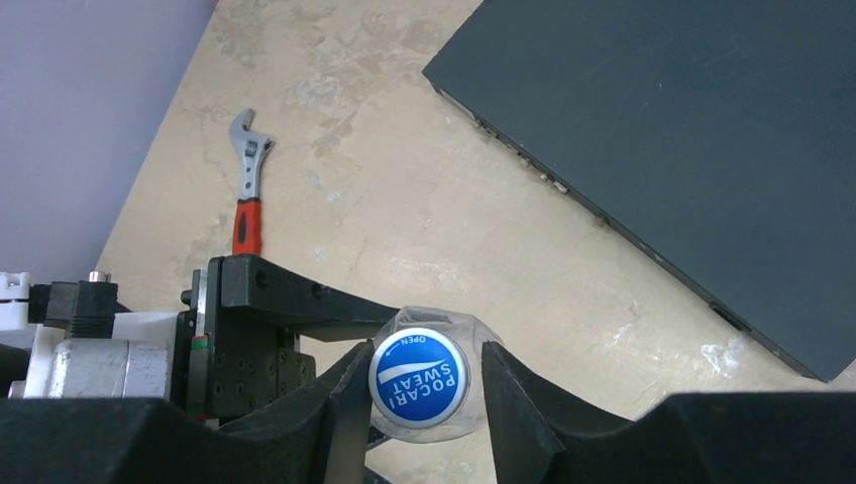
Suppose someone rolled the wrench located at 250,143 directly at the blue bottle cap located at 417,368. Would it head toward the right or left of the photo?
1: right
2: left
Answer: 1
Would a block dropped immediately to the image-left of the wrench located at 250,143 crowd the space between the wrench located at 250,143 and the blue bottle cap located at 417,368?
1: no
2: yes
Answer: 1
